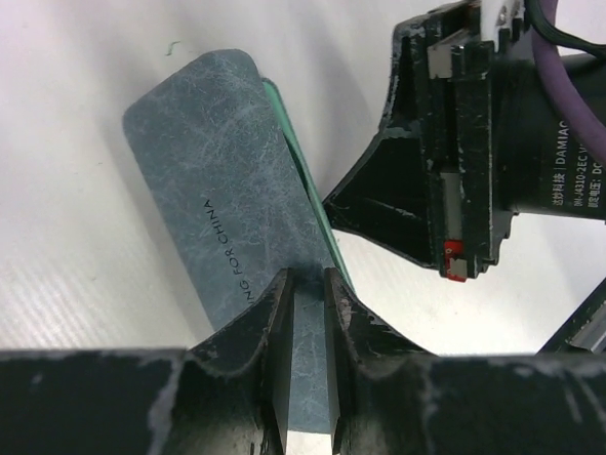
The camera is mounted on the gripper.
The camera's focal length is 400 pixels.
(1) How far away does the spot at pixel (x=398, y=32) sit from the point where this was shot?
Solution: About 13.2 centimeters.
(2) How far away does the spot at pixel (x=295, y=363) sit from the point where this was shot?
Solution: About 14.5 centimeters.
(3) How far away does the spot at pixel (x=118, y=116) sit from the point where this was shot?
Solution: About 19.2 centimeters.
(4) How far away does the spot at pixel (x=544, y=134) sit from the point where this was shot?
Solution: About 12.3 centimeters.
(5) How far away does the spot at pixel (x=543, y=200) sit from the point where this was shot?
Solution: About 13.2 centimeters.
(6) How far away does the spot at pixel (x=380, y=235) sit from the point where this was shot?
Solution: About 19.7 centimeters.
